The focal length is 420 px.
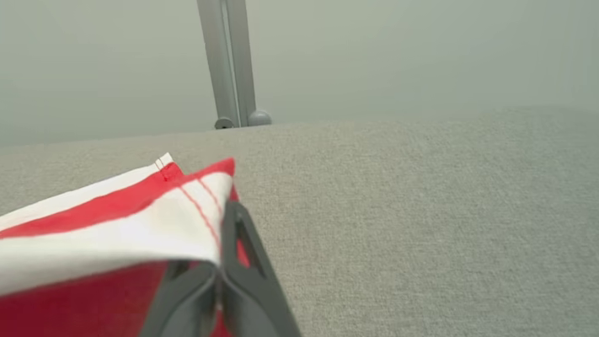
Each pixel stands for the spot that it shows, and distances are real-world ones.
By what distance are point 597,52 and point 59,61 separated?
870 mm

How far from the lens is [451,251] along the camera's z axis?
0.30 m

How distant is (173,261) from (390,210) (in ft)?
0.87

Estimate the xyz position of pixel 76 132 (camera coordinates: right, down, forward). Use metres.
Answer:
(-0.438, -0.073, 0.759)

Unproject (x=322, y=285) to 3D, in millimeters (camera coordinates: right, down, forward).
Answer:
(14, 75, 273)

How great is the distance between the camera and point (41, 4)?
24.65 inches

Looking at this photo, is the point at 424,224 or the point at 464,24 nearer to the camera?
the point at 424,224

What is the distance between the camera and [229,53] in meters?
0.70

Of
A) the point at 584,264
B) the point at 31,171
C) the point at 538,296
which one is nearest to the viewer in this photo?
the point at 538,296

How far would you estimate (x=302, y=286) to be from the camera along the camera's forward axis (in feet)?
0.89

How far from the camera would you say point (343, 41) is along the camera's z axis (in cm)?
70.5

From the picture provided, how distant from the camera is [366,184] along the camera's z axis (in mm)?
362

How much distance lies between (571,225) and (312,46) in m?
0.48

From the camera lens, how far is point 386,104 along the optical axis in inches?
30.30

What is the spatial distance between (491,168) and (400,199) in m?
0.09

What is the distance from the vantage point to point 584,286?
0.28 m

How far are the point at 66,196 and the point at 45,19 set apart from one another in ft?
1.50

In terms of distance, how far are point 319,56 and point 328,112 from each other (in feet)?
0.34

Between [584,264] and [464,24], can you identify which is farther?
[464,24]

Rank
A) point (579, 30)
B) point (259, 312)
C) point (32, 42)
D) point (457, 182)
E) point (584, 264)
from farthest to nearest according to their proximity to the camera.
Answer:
point (579, 30) → point (32, 42) → point (457, 182) → point (584, 264) → point (259, 312)

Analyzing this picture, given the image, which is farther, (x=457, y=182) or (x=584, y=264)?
(x=457, y=182)

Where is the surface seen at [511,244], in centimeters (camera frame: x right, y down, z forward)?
(13.6, 5.1, 30.5)

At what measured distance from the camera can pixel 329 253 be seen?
0.968 ft
